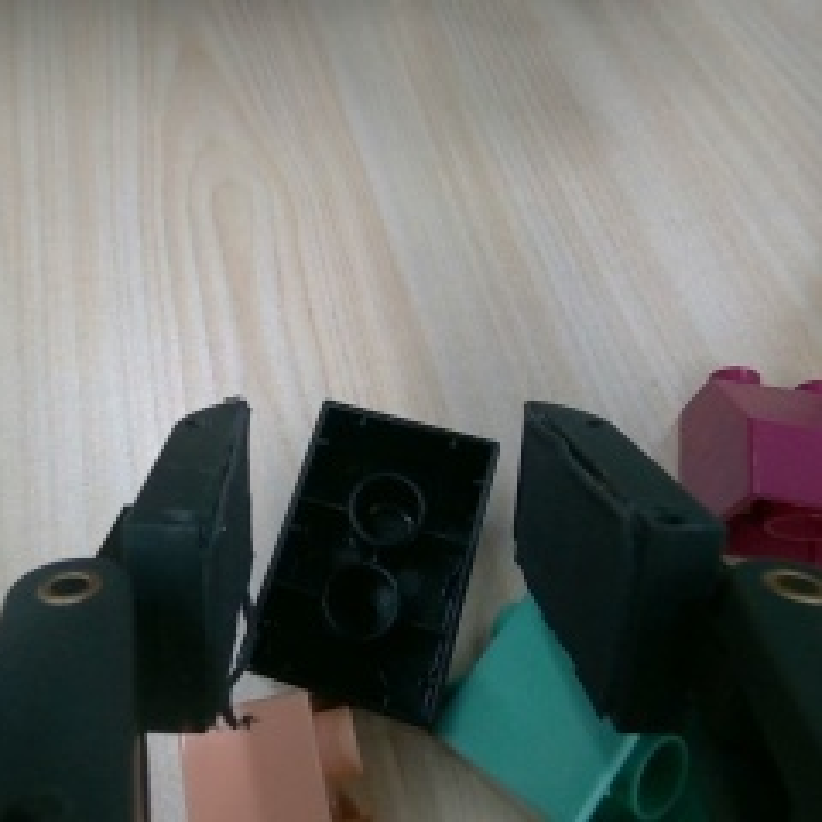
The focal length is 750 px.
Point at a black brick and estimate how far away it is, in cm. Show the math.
Pixel: (378, 556)
Edge pixels: (335, 696), (415, 424)
Size in the image = √((415 − 335)² + (696 − 424)²) = 284 px
Actual size ≈ 4.6 cm
Distance = focal length × actual size / size in the image = 750 × 4.6 / 284 = 12.1 cm
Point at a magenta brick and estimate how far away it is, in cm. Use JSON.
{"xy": [820, 474], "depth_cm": 11.2}
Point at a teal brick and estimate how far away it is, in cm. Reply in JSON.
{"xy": [539, 720], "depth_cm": 10.9}
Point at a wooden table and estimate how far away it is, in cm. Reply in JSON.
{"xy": [419, 186], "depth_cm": 18.1}
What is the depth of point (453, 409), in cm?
15.6
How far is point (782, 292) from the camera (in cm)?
16.2
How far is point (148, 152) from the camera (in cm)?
19.2
